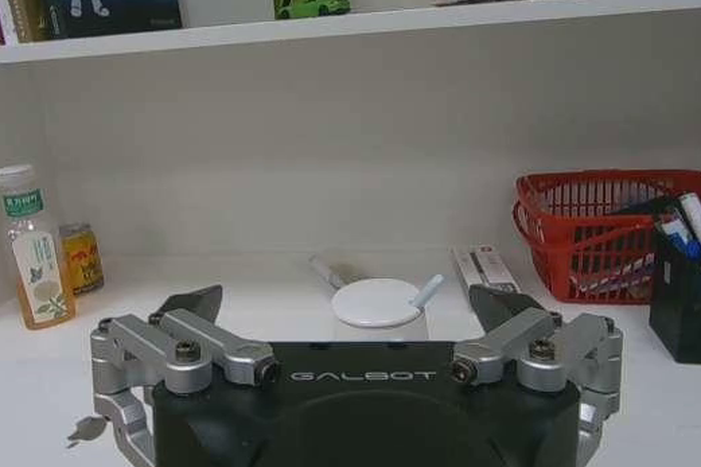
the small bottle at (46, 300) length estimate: 0.199 meters
